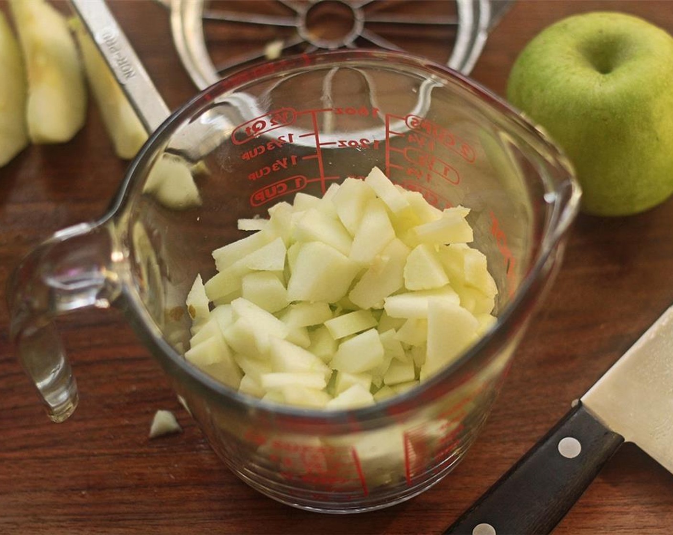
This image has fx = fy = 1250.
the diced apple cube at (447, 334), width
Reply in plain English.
My estimate is 13 millimeters.
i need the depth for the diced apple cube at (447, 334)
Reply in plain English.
Its depth is about 349 millimeters.
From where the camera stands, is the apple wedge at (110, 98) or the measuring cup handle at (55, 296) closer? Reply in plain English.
The measuring cup handle is in front.
